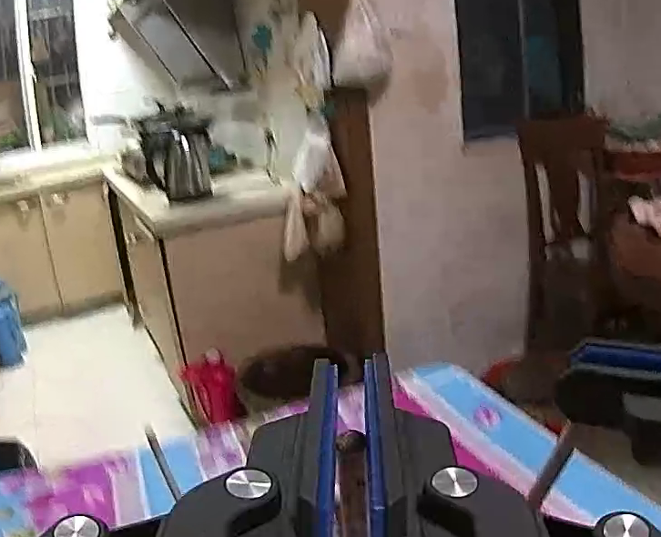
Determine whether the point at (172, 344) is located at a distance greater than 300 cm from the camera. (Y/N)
N

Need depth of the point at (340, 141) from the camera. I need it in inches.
62.9 in

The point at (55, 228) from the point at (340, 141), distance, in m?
1.905 m

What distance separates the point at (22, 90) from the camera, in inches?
116.1 in

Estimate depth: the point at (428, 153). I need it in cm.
166.8 cm

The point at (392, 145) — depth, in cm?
159.0 cm

